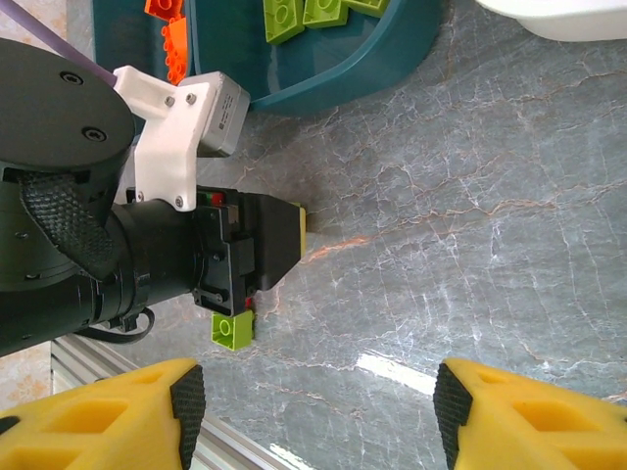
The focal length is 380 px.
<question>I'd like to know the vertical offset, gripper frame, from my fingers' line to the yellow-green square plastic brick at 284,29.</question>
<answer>up by 84 millimetres</answer>
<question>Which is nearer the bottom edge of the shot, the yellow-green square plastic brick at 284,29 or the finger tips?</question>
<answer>the finger tips</answer>
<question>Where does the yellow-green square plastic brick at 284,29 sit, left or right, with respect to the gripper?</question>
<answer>left</answer>
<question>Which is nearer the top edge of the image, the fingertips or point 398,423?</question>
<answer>the fingertips</answer>
